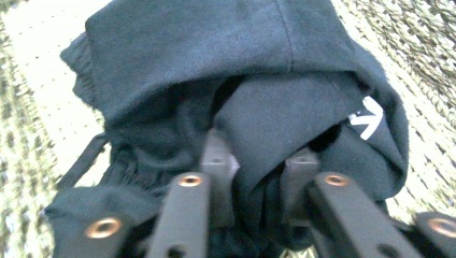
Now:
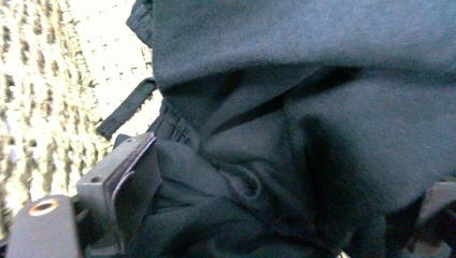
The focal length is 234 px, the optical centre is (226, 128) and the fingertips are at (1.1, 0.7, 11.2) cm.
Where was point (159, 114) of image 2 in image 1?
[109, 164]
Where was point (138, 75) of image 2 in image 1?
[90, 132]
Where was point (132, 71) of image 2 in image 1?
[85, 128]
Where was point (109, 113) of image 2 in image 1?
[67, 169]
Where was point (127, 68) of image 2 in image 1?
[80, 126]
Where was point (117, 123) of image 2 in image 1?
[75, 176]
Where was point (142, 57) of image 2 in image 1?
[93, 114]
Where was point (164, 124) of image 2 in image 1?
[113, 172]
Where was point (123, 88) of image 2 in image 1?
[78, 145]
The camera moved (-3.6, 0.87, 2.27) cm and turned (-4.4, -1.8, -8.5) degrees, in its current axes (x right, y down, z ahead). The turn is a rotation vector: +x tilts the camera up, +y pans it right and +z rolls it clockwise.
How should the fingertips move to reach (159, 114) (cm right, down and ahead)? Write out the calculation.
Same point in image 1: (109, 164)
Lens distortion: small
Corrected for the turn = (109, 164) rotated by (4.4, 1.8, 8.5) degrees = (116, 129)
Parallax in x = 116 - 159 = -43 px
Pixels from centre = 116 - 226 = -110 px
Depth = (focal length · move right - pixels from centre · move ahead) / parallax = (234 · (-3.6) - (-110) · 2.27) / (-43) = (-842.4 - (-249.7)) / (-43) = -592.7 / (-43) = 13.8 cm
Right of the camera = (x - centre x) · depth / focal length = (159 - 226) · 13.8 / 234 = -4.0 cm
Down from the camera = (y - centre y) · depth / focal length = (114 - 128) · 13.8 / 234 = -0.8 cm
Offset = (right, down, depth) - fingertips = (-4.0, -0.8, 13.8) - (1.1, 0.7, 11.2) = (-5.1, -1.5, 2.6) cm
If I closed now, would that point be between the fingertips? no
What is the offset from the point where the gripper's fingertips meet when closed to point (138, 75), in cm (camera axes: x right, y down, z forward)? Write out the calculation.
Same point in image 1: (90, 132)
Lens distortion: small
Corrected for the turn = (90, 132) rotated by (4.4, 1.8, 8.5) degrees = (101, 95)
Parallax in x = 101 - 138 = -37 px
Pixels from centre = 101 - 226 = -125 px
Depth = (focal length · move right - pixels from centre · move ahead) / parallax = (234 · (-3.6) - (-125) · 2.27) / (-37) = (-842.4 - (-283.75)) / (-37) = -558.65 / (-37) = 15.1 cm
Right of the camera = (x - centre x) · depth / focal length = (138 - 226) · 15.1 / 234 = -5.7 cm
Down from the camera = (y - centre y) · depth / focal length = (75 - 128) · 15.1 / 234 = -3.4 cm
Offset = (right, down, depth) - fingertips = (-5.7, -3.4, 15.1) - (1.1, 0.7, 11.2) = (-6.8, -4.1, 3.9) cm
If I closed now, would that point be between the fingertips? no
